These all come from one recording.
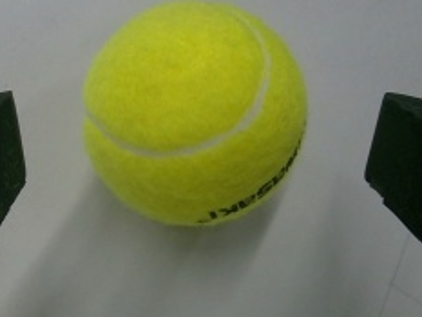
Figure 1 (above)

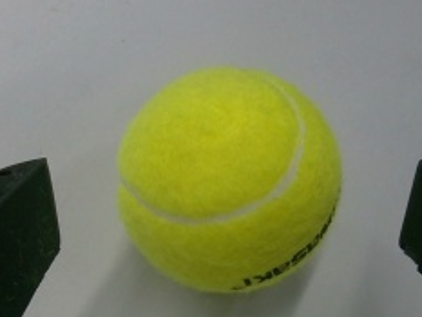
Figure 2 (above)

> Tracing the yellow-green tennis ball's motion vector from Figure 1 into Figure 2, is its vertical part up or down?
Down.
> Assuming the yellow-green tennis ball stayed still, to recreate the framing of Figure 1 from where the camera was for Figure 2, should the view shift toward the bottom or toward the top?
Toward the bottom.
